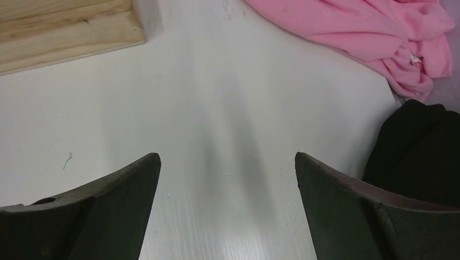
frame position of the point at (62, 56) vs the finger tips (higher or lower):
Higher
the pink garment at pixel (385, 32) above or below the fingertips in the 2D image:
Above
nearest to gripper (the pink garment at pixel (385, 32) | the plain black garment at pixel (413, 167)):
The plain black garment
